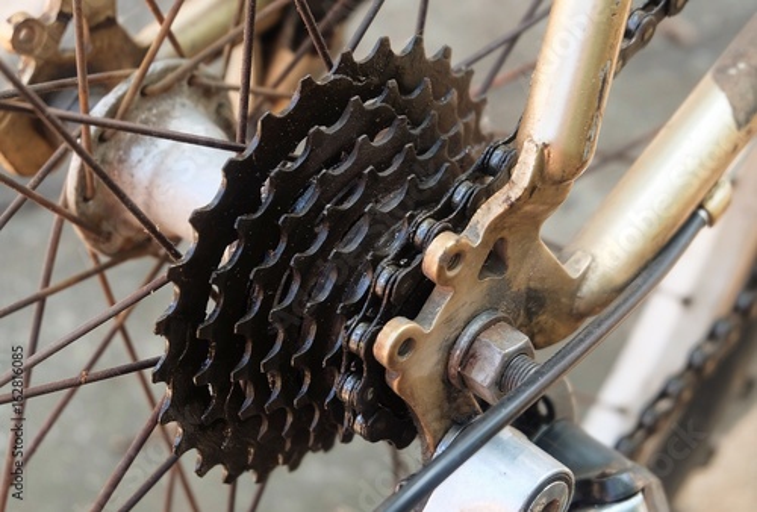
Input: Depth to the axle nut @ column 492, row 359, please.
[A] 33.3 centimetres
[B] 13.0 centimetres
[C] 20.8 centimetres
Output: [A] 33.3 centimetres
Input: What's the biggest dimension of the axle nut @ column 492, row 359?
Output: 1.6 centimetres
